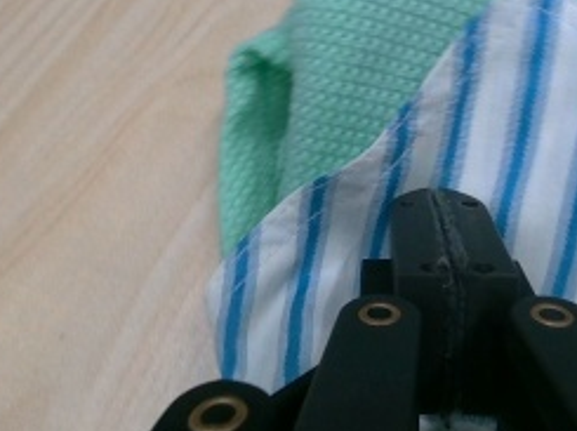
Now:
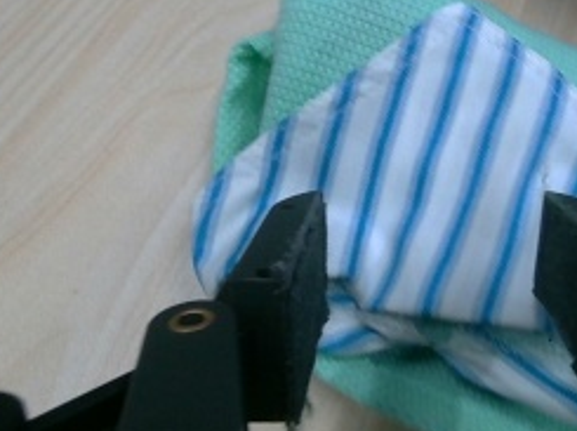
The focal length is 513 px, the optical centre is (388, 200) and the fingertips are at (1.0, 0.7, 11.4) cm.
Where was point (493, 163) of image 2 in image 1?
out of view
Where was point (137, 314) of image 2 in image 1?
[136, 369]
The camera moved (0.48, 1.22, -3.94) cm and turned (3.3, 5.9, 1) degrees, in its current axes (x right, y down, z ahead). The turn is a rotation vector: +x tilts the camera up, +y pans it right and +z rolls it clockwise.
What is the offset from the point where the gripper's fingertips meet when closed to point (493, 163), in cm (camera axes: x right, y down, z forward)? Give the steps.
In image 1: out of view, so can't triangulate
Depth by eye ~ 12.9 cm
Right of the camera = (x - centre x) * depth / focal length = (493 - 388) * 12.9 / 513 = 2.6 cm
Down from the camera = (y - centre y) * depth / focal length = (163 - 200) * 12.9 / 513 = -0.9 cm
Offset = (right, down, depth) - fingertips = (2.6, -0.9, 12.9) - (1.0, 0.7, 11.4) = (1.6, -1.6, 1.5) cm
Between the fingers? no
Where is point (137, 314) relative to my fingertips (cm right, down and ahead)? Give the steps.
In image 1: (136, 369)
Lens distortion: small
Without the rotation = (136, 369) rotated by (-3.3, -5.9, -1) degrees = (64, 419)
Disparity in y = 419 - 314 = 105 px
Pixels from centre = 419 - 200 = 219 px
Depth = (focal length * move down - pixels from centre * move ahead) / disparity = (513 * 1.22 - 219 * (-3.94)) / 105 = (625.86 - (-862.86)) / 105 = 1488.72 / 105 = 14.2 cm
Right of the camera = (x - centre x) * depth / focal length = (137 - 388) * 14.2 / 513 = -6.9 cm
Down from the camera = (y - centre y) * depth / focal length = (314 - 200) * 14.2 / 513 = 3.2 cm
Offset = (right, down, depth) - fingertips = (-6.9, 3.2, 14.2) - (1.0, 0.7, 11.4) = (-7.9, 2.5, 2.8) cm
Between the fingers? no
